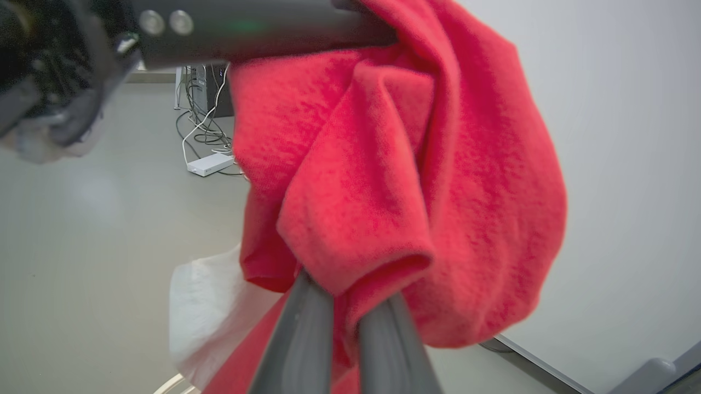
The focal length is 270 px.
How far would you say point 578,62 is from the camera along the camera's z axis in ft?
1.442

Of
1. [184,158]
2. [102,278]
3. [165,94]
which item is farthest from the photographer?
[165,94]

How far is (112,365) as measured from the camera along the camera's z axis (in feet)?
1.634

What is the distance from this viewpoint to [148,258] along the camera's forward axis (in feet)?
2.445

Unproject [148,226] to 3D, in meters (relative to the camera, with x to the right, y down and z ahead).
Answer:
(-0.646, 0.099, 0.853)

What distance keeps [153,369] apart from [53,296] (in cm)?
34.5

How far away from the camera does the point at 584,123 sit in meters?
0.459

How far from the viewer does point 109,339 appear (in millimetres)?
544

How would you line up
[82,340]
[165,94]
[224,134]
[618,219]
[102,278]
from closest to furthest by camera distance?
[618,219] < [82,340] < [102,278] < [224,134] < [165,94]

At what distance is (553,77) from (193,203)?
111.9 centimetres

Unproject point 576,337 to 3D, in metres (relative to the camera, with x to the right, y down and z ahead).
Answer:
(0.499, 0.309, 0.555)

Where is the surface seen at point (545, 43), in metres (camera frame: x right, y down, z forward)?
(0.353, -0.272, 0.460)

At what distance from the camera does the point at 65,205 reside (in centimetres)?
85.3

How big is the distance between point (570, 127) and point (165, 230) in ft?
3.577

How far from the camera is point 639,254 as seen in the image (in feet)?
1.496

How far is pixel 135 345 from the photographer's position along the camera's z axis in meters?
0.543

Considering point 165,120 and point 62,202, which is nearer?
point 62,202

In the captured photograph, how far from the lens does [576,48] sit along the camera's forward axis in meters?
0.436

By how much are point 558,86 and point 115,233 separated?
1.184m

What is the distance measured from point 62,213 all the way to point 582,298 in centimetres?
144.6

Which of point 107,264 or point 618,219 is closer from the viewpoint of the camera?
point 618,219

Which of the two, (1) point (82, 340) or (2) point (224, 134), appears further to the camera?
(2) point (224, 134)

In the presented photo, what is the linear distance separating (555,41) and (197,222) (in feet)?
3.473
